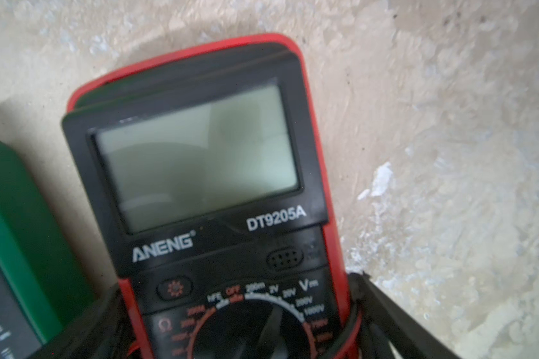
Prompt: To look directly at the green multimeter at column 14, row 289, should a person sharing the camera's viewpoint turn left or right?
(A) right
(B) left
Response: (B) left

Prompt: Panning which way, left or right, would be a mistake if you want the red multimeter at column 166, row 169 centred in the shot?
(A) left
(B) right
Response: (B) right

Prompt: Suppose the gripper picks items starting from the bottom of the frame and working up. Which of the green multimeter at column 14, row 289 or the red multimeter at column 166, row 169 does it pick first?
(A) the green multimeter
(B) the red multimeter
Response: (A) the green multimeter

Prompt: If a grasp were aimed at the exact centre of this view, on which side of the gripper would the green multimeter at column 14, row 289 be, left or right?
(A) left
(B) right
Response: (A) left

